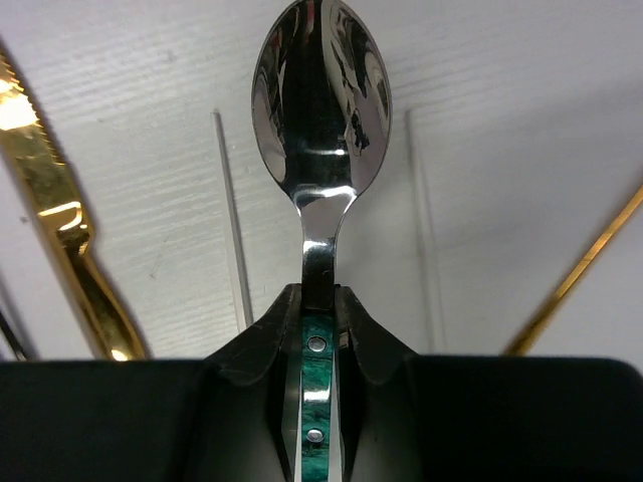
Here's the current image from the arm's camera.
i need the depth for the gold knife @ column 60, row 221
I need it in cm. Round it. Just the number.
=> 16
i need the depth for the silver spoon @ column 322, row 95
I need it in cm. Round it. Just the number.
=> 12
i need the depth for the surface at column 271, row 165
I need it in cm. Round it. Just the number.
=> 13
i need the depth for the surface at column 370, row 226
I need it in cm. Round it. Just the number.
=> 17
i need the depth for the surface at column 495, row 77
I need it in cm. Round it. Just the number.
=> 15
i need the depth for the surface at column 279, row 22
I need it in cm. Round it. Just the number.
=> 12
